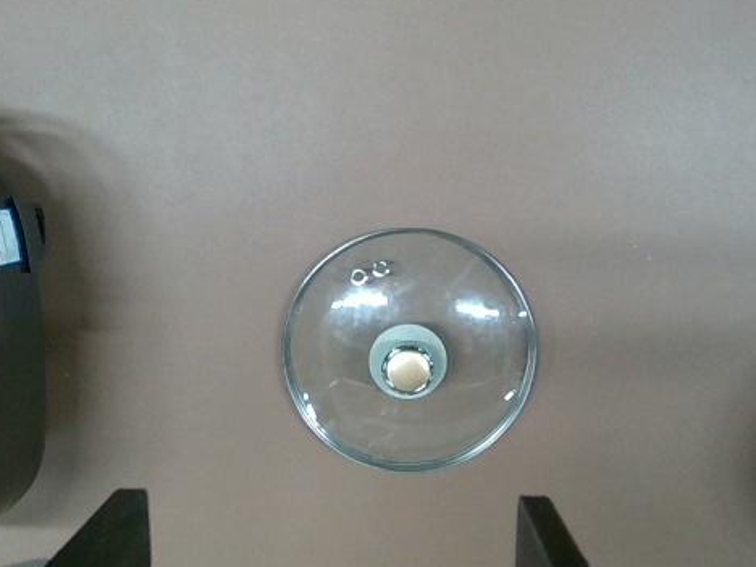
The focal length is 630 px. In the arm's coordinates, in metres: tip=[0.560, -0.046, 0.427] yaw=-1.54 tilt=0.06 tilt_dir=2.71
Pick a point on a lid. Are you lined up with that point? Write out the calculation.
Lid: at (409, 343)
Where the gripper would land: (375, 292)
Error right in the image ~ 0.031 m
Error up in the image ~ -0.038 m
Image right, in the arm's axes = (cos(yaw), sin(yaw)) = (cos(-1.54), sin(-1.54)) = (0.031, -1.000)
Image up, in the arm's axes = (-sin(yaw), cos(yaw)) = (1.000, 0.031)
Move = error right * image right + error up * image up = 0.031 * (0.031, -1.000) + (-0.038) * (1.000, 0.031) = (-0.037, -0.032) m
New position = tip + move = (0.560, -0.046) + (-0.037, -0.032) = (0.523, -0.078) m
Distance to move = sqrt((-0.037)**2 + (-0.032)**2) = 0.049 m
Lined up (within 0.02 m)? 0.049 >= 0.02, so no
